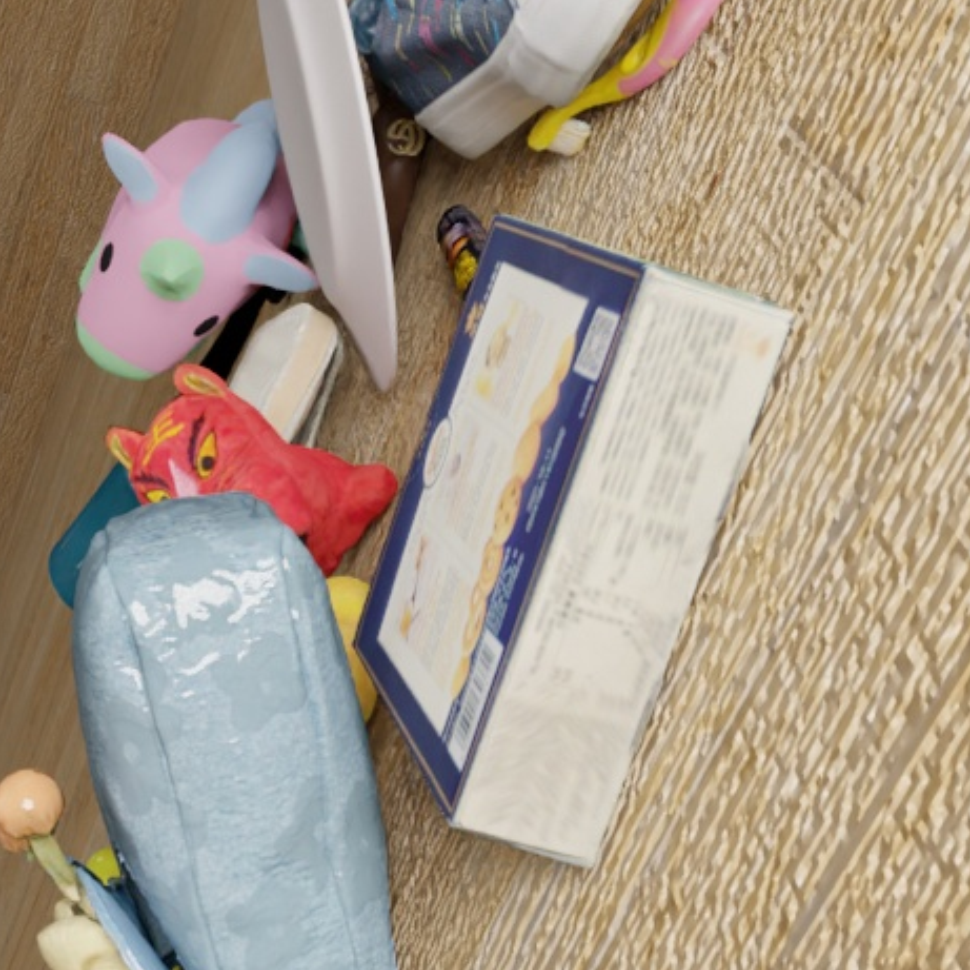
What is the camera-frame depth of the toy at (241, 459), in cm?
78.1
